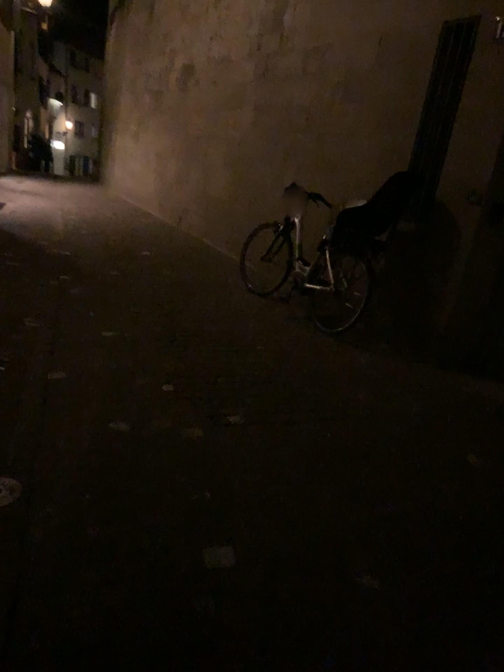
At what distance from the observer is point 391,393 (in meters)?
3.44

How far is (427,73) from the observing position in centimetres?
423

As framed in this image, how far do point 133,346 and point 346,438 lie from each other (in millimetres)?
1603

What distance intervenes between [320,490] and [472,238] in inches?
89.0

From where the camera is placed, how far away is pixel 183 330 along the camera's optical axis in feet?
13.5

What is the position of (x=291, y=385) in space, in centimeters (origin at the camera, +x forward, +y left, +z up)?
(340, -25, -35)

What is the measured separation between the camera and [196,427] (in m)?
2.80

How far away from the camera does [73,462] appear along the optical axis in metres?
2.38

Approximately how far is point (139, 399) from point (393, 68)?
330cm

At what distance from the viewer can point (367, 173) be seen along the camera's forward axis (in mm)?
4789

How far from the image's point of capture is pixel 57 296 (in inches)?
179

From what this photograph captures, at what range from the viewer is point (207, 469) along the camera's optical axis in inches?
96.3

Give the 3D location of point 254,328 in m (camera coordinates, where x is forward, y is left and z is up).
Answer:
(4.34, -0.03, 0.00)

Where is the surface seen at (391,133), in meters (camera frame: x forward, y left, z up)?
(4.55, -1.14, 1.59)

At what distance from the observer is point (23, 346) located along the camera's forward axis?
3.50 m

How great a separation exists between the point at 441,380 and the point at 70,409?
7.80 ft
